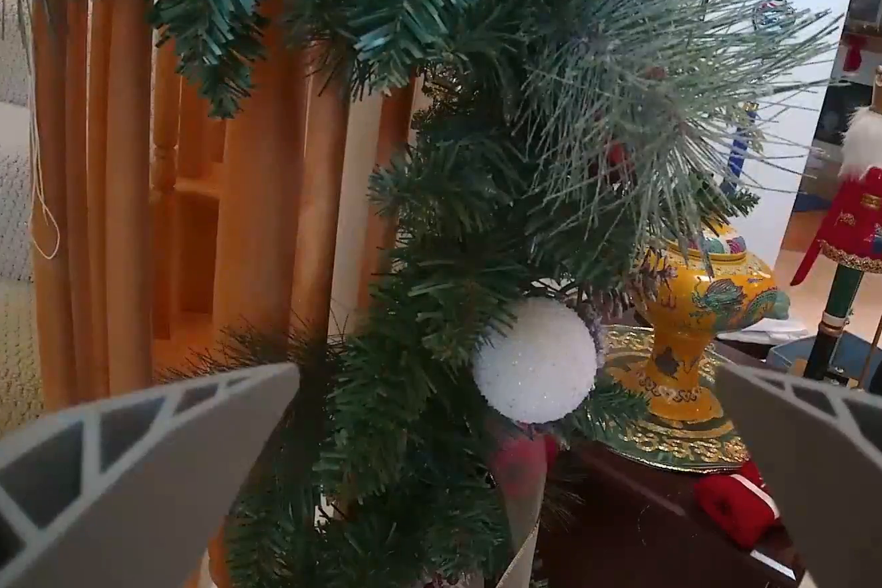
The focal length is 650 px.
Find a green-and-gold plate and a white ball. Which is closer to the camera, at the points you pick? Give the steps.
Green-and-gold plate: pixel (705, 446), depth ≈ 57.0 cm
White ball: pixel (534, 367), depth ≈ 33.9 cm
Comparison: 33.9 < 57.0
Answer: white ball
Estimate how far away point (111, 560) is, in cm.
6.5
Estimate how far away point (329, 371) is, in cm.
35.2
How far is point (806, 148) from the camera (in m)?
2.13
